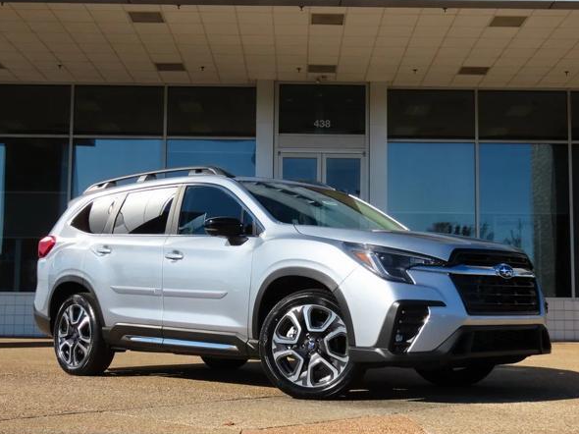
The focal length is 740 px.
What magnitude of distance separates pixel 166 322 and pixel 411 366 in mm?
2094

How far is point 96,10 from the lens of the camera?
11.0 metres

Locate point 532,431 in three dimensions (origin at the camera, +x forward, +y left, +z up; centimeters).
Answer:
(377, -124, -109)

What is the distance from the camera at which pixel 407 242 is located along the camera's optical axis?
4.95 meters

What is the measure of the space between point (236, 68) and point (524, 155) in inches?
230

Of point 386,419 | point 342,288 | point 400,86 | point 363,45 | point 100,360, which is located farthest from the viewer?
point 400,86

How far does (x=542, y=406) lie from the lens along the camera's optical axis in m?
4.82

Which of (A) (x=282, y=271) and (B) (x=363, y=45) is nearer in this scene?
(A) (x=282, y=271)

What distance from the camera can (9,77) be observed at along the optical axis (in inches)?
569

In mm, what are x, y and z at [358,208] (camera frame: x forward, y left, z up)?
(6373, -594, 72)

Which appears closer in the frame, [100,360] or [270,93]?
[100,360]

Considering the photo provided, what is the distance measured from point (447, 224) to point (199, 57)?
556 centimetres

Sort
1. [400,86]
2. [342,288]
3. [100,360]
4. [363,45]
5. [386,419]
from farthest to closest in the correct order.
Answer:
[400,86]
[363,45]
[100,360]
[342,288]
[386,419]

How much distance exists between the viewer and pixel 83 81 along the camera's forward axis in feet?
48.0

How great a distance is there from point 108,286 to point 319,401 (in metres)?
2.36

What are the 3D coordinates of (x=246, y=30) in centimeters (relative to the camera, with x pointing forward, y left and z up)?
(1179, 68, 295)

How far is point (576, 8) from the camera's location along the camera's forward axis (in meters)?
10.6

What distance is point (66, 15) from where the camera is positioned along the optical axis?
441 inches

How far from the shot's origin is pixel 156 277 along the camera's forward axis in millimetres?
5959

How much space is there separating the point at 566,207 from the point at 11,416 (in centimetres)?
1235

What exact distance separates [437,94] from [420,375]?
9024 millimetres

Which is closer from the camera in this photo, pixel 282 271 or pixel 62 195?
pixel 282 271

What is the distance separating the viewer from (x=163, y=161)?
14.5m
